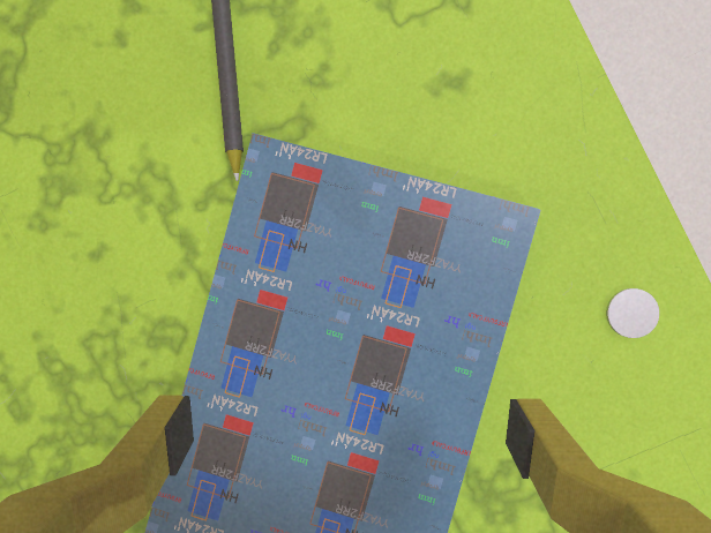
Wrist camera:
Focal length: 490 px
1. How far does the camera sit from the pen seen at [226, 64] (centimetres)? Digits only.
20.4
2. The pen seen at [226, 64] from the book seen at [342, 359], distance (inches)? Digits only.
5.2
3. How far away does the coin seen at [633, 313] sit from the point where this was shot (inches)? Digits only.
7.8
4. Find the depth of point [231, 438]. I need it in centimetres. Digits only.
20.1
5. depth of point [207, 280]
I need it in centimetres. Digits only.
21.3
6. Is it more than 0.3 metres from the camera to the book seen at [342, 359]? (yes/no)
No.
